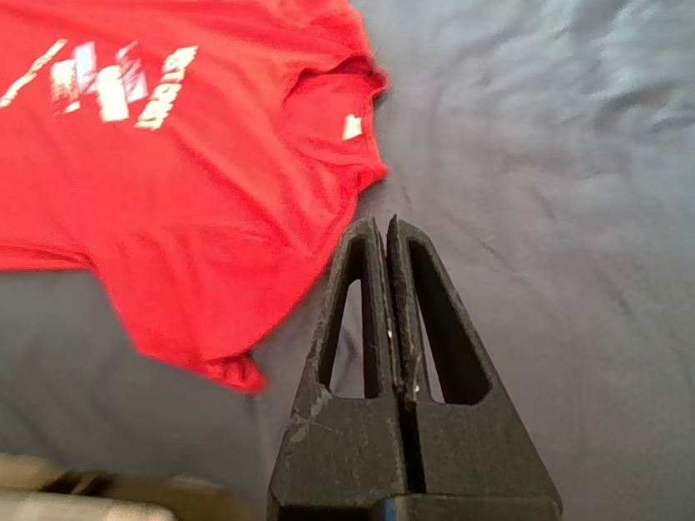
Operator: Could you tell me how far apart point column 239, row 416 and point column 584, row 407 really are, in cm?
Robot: roughly 23.7 centimetres
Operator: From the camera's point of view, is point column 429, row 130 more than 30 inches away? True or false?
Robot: false
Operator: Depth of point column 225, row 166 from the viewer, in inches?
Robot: roughly 18.4 inches
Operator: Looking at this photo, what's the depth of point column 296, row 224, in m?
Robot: roughly 0.419 metres
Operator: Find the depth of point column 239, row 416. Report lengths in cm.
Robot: roughly 39.5 centimetres
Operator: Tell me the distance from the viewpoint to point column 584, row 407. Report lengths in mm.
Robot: roughly 351 millimetres
